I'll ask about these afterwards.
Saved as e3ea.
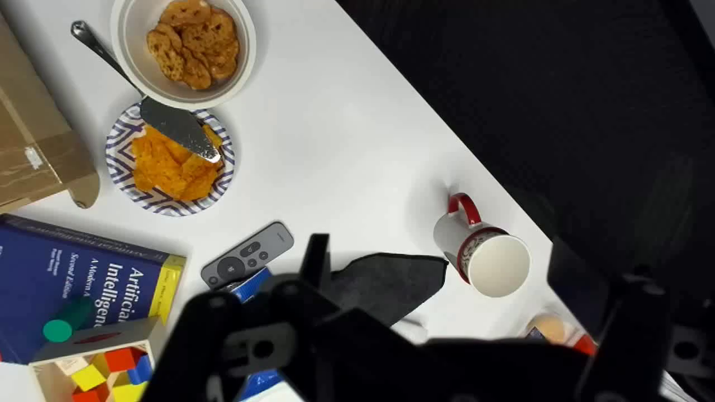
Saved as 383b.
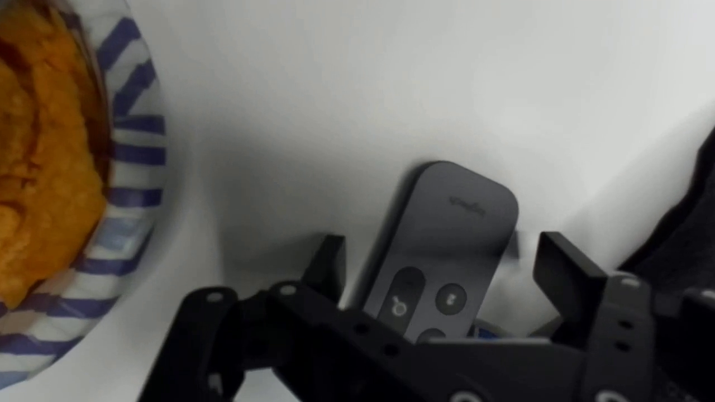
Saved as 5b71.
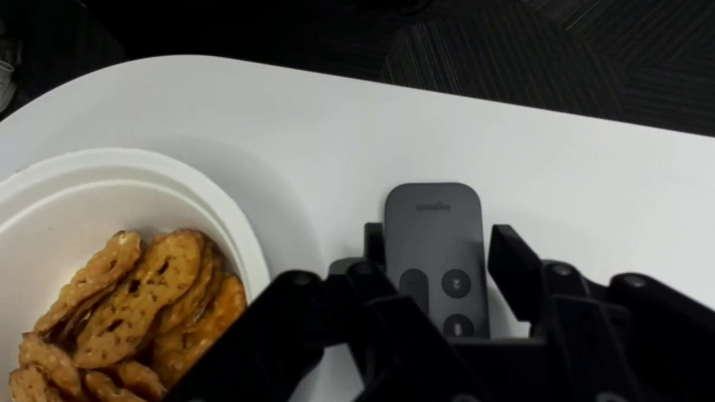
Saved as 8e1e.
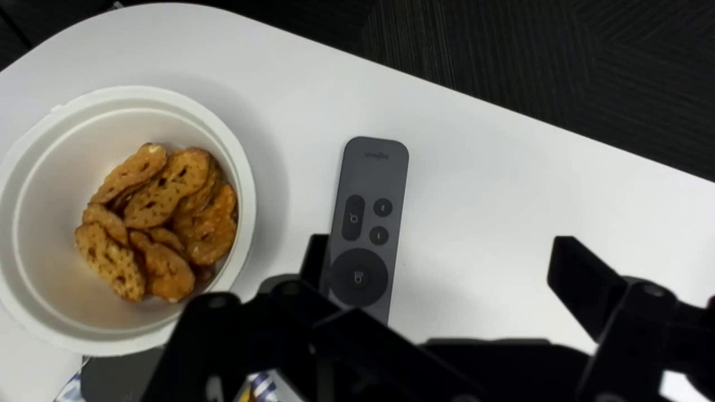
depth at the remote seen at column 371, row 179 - 285 millimeters.
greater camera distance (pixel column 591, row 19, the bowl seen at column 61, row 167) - Pixel column 591, row 19.
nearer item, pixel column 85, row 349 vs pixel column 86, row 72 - Pixel column 85, row 349.
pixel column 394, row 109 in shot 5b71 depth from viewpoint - 226 millimeters.
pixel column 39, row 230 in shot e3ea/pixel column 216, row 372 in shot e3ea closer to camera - Pixel column 216, row 372 in shot e3ea.
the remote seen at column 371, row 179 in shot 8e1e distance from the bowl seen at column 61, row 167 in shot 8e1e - 197 millimeters.
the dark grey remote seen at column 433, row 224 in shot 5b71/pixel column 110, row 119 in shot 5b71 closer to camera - The dark grey remote seen at column 433, row 224 in shot 5b71.
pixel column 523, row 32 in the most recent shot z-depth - 1146 millimeters.
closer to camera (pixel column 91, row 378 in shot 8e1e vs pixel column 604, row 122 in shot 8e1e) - Pixel column 91, row 378 in shot 8e1e.
